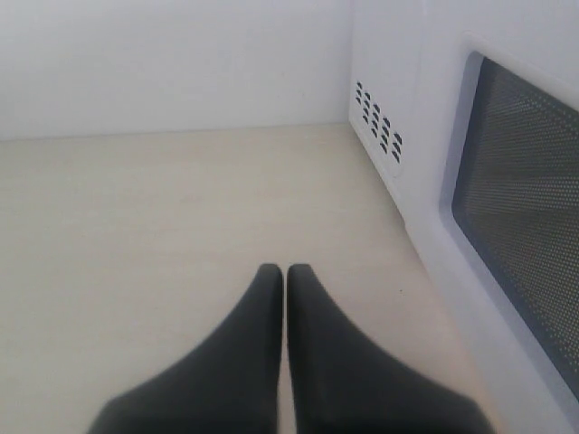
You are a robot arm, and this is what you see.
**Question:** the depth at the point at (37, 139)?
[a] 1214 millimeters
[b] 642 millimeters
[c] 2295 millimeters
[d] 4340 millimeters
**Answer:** [b]

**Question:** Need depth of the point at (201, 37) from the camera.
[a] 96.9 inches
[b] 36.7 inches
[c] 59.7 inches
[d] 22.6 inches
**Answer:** [d]

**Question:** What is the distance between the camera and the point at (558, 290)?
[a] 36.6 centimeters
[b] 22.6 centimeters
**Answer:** [b]

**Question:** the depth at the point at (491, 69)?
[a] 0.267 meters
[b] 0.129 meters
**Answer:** [a]

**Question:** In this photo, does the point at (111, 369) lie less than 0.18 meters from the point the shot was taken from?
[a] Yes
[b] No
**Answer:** [b]

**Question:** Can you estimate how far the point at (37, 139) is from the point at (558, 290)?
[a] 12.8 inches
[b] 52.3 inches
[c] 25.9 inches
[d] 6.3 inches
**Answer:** [c]

